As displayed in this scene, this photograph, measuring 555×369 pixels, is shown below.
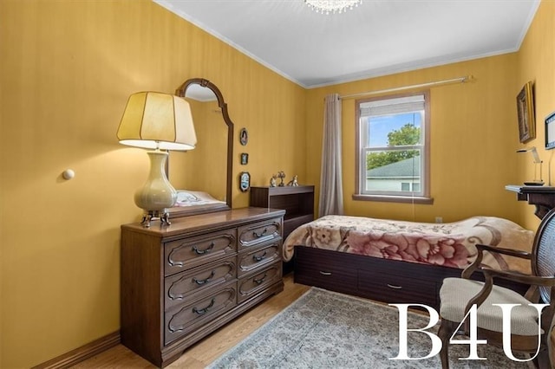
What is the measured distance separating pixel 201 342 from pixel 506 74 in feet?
13.6

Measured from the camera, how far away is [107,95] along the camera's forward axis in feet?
6.39

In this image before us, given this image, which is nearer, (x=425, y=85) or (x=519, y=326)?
(x=519, y=326)

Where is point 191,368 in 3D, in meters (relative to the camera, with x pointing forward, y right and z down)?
(1.74, -0.54, 1.15)

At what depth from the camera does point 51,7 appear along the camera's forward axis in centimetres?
167

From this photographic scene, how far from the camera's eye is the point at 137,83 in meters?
2.13

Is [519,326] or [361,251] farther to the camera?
[361,251]

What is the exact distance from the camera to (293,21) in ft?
8.50

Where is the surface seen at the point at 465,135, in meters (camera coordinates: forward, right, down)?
(3.41, 2.29, -0.60)

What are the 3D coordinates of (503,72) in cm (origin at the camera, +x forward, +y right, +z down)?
(321, 259, -129)

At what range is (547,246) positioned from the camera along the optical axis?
1.67 metres

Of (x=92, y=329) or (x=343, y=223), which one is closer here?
(x=92, y=329)

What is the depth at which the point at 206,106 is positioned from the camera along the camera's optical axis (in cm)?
271

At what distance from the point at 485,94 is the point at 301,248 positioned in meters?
2.82

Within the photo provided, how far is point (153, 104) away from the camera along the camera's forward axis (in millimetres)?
1793

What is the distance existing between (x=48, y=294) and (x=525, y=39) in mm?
4542

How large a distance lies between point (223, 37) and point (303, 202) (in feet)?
7.85

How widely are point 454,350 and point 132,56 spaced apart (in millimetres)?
3128

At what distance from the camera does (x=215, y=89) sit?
276 centimetres

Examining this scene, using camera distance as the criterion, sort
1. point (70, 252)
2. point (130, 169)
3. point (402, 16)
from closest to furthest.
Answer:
point (70, 252), point (130, 169), point (402, 16)

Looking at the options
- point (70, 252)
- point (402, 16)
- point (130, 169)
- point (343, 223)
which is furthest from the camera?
point (343, 223)

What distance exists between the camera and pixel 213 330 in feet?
6.86

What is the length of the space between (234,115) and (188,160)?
0.88 meters
